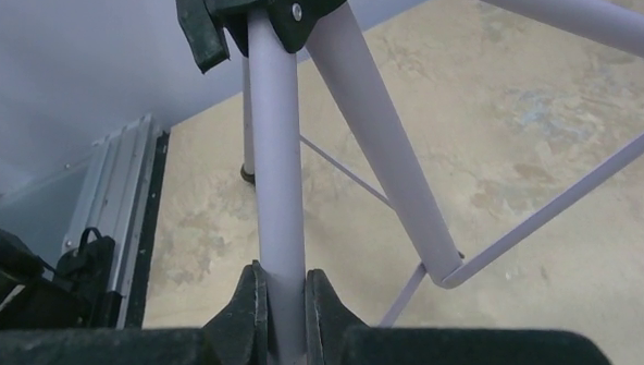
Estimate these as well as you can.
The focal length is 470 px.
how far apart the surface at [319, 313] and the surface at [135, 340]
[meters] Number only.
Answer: 0.070
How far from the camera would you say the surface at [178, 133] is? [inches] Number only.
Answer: 22.6
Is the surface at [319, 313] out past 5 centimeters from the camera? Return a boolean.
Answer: True
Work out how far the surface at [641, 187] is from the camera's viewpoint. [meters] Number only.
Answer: 0.295
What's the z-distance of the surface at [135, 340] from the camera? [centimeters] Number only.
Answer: 3.3
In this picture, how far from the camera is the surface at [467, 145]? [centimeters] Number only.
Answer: 37.2
